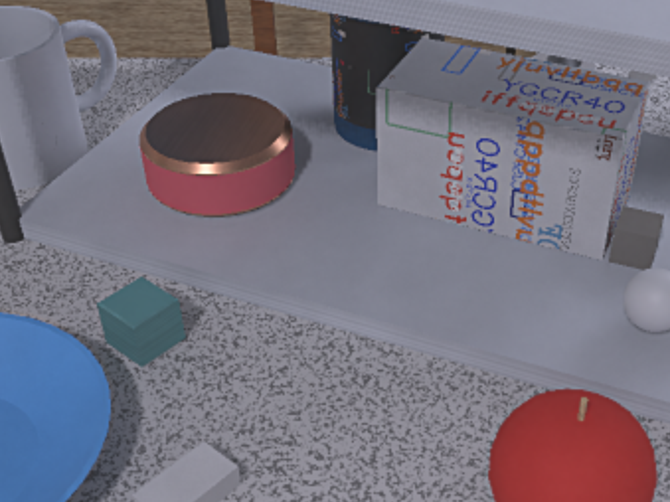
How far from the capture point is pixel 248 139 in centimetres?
55.7

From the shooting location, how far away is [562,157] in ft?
1.613

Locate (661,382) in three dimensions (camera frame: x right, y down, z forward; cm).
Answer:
(14.9, 6.0, 44.5)

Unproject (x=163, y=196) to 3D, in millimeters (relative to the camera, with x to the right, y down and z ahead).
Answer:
(-94, -30, 560)

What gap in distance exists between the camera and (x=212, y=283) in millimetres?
525

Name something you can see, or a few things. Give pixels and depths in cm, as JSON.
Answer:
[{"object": "can", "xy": [218, 155], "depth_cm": 54.5}, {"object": "block", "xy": [635, 238], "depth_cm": 50.0}]

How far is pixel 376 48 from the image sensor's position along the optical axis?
567 mm

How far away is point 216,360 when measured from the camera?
488 mm

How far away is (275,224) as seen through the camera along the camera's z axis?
0.553 m

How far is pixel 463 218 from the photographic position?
0.541 m

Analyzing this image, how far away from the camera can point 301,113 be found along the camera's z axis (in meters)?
0.647
